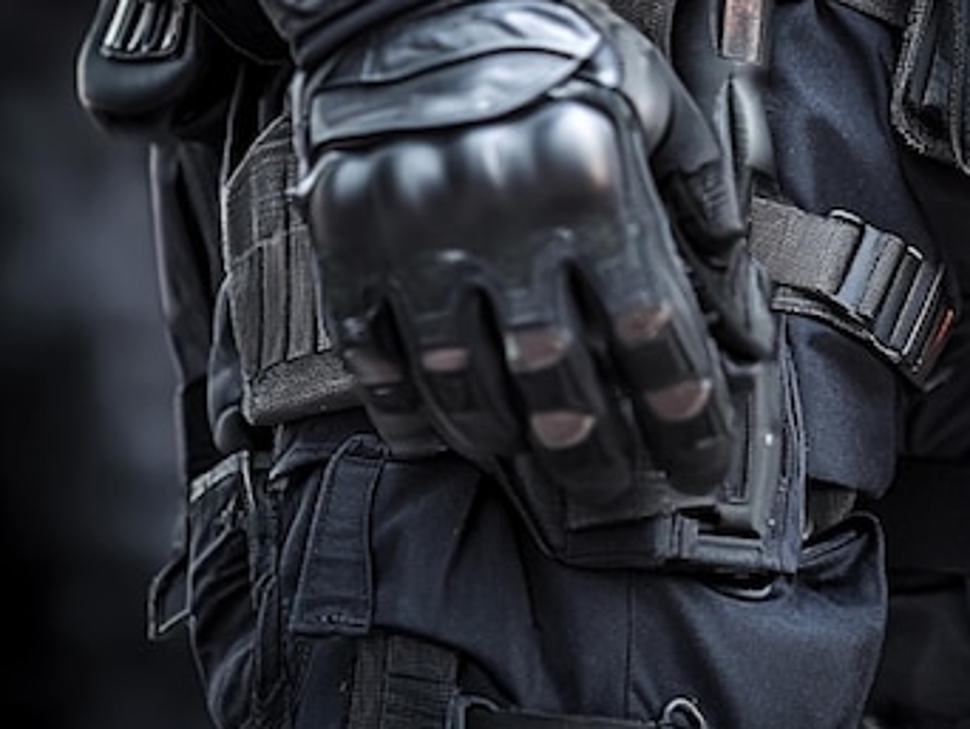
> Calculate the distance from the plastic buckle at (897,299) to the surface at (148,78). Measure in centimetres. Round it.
Roughly 26 centimeters.
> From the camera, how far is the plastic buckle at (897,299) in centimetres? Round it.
The plastic buckle at (897,299) sits about 134 centimeters away.
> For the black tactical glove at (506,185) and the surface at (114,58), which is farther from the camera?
The farther one is the surface at (114,58).
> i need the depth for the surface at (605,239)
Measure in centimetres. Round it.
The surface at (605,239) sits about 117 centimeters away.
